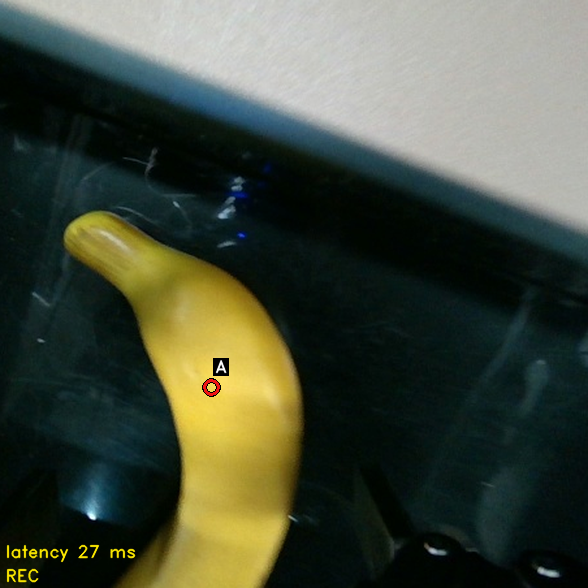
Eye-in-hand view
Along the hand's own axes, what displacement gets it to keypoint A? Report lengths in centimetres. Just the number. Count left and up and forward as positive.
[-0.3, +3.8, -2.7]

